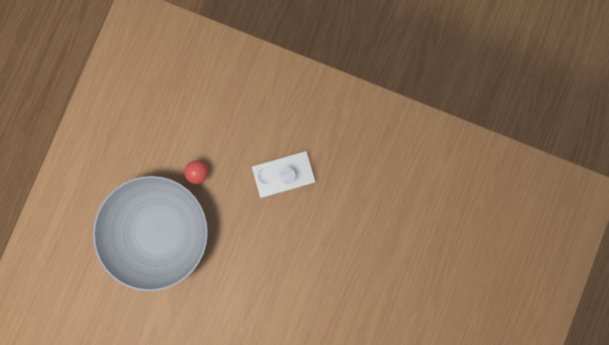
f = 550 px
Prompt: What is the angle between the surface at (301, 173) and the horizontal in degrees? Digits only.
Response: 0

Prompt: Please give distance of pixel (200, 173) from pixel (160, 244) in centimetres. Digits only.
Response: 15.2

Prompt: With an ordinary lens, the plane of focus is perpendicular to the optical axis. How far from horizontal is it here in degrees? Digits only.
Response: 4

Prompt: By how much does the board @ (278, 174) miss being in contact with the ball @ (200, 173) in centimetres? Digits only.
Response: 7.8

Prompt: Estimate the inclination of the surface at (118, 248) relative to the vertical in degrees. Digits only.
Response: 50

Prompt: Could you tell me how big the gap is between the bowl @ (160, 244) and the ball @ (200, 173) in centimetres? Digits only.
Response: 1.9

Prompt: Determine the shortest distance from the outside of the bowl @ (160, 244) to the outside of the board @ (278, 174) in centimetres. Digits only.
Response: 10.6

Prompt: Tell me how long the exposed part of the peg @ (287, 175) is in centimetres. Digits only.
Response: 1.5

